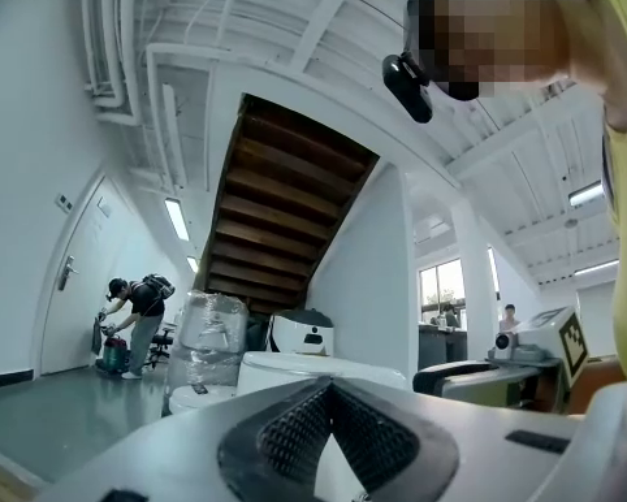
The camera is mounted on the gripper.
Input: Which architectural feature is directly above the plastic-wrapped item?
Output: A wooden staircase
Input: How far do you reckon the point at 263,190 is from the point at 474,291 in metres? Digits only.
Output: 2.20
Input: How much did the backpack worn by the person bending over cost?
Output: I can't tell what the backpack cost from the photo.
Input: Looking at this photo, is the open staircase at 285,204 farther from the camera than the point at 203,340?
Output: yes
Input: The open staircase at 285,204 and the point at 203,340: distance in metres? Digits only.
Output: 1.48
Input: I need the actual distance from the point at 216,158 to the point at 224,122, not the on-screen one. Measure in metres. Digits only.
Output: 0.45
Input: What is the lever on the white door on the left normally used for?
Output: It is used to open and close the door.
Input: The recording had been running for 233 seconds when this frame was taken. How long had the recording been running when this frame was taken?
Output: It had been running for 233 seconds.
